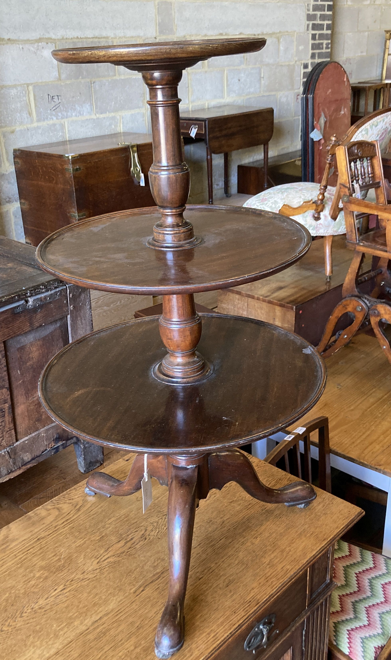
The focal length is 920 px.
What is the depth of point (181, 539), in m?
1.857
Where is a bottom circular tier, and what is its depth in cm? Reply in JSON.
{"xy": [182, 413], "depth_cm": 180.9}
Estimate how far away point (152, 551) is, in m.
2.073
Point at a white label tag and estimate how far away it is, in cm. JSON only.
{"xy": [146, 487], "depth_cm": 196.4}
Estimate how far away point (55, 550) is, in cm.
209.1
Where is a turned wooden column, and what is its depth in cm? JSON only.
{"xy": [169, 163], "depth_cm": 171.9}
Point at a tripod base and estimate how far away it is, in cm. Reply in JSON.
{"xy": [182, 514], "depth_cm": 186.0}
